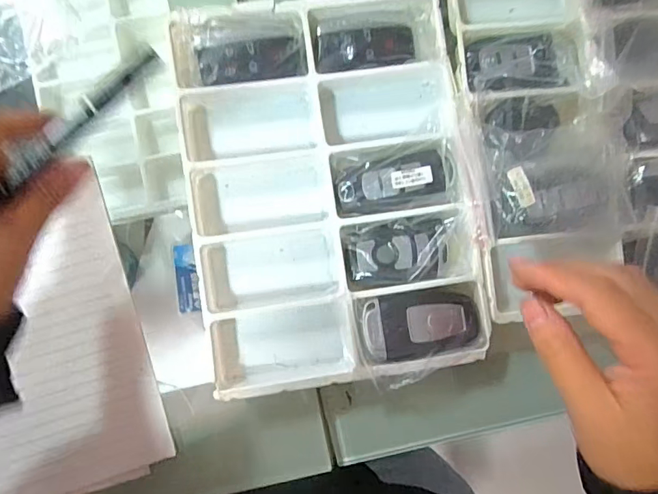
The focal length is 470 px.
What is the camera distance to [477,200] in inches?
11.44

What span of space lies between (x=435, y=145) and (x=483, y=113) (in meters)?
0.037

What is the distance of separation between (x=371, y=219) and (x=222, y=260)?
0.099 metres

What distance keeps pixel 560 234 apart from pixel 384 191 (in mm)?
113

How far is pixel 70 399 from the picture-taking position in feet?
0.967

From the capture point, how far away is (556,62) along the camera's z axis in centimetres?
30.2

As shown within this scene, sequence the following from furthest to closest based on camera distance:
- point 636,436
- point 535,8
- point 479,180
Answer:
point 535,8 > point 479,180 > point 636,436

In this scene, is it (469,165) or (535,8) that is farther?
(535,8)

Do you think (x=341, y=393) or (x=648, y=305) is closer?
(x=648, y=305)

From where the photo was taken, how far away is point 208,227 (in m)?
0.307

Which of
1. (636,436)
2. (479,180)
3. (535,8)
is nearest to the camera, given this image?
(636,436)

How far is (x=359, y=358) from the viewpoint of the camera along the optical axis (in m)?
0.285

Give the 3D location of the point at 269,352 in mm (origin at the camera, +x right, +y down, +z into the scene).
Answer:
(-38, 68, 302)

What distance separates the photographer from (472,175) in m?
0.290

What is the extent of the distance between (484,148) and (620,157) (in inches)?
3.45

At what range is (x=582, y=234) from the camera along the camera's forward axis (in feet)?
0.963

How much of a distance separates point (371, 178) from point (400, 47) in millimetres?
90

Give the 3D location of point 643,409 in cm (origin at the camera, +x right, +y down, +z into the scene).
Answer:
(12.7, 6.6, 19.0)

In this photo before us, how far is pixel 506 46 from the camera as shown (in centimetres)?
30.5

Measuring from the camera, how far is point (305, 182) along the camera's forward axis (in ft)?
1.028

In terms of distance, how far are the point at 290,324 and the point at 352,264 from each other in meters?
0.057

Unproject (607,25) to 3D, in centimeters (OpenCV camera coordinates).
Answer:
(17.8, -14.2, 30.1)

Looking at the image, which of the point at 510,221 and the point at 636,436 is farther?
the point at 510,221
